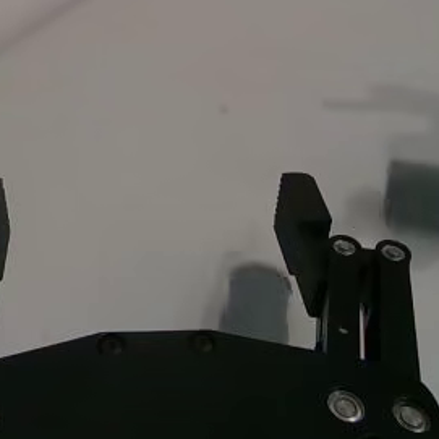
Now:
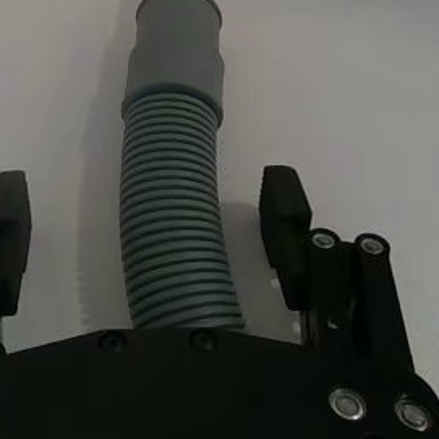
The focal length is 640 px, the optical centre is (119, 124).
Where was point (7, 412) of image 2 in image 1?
on the gripper
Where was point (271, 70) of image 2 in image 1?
hidden
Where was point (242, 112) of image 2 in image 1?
hidden
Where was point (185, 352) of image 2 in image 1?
on the gripper
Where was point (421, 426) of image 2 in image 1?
on the gripper
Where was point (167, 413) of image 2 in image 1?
on the gripper
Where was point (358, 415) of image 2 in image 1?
on the gripper
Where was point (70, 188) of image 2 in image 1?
out of view
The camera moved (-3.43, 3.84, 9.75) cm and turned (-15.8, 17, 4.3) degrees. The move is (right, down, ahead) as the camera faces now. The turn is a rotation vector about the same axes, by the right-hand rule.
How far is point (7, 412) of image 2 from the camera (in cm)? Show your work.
Match in image 1: it moves with the camera, so can't triangulate
Depth by eye ≈ 9.7 cm
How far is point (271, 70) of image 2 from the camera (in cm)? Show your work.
Match in image 1: hidden, so can't triangulate
Depth by eye ≈ 19.4 cm
